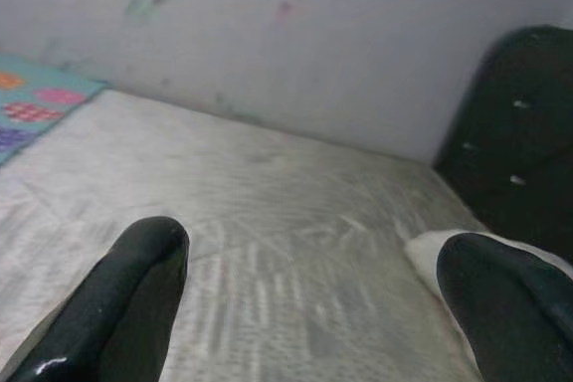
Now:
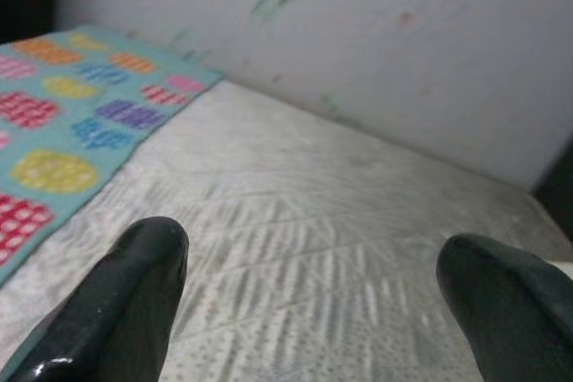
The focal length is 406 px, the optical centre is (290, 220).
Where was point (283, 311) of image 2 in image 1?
hidden
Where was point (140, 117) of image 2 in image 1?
[0, 139]
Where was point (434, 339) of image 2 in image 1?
[329, 329]
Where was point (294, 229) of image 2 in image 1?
hidden
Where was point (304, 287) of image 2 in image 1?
[187, 299]
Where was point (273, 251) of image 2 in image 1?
hidden
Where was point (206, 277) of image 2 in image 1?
hidden
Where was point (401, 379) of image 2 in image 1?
[291, 377]
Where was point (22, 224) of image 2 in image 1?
out of view
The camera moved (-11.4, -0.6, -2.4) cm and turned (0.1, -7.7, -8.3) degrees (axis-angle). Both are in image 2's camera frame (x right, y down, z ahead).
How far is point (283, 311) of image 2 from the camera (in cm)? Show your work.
Match in image 1: hidden, so can't triangulate
Depth by eye ~ 61.2 cm
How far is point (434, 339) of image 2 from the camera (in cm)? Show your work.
Match in image 1: (329, 329)
Lens distortion: small
Corrected for the turn = (329, 329) rotated by (-0.1, 7.7, 8.3) degrees = (368, 340)
Shift in x = 368 - 434 = -66 px
Pixels from centre = 368 - 290 = 78 px
Depth = (focal length * move right - pixels from centre * move ahead) / shift = (406 * (-11.4) - 78 * (-2.4)) / (-66) = (-4628.4 - (-187.2)) / (-66) = -4441.2 / (-66) = 67.3 cm
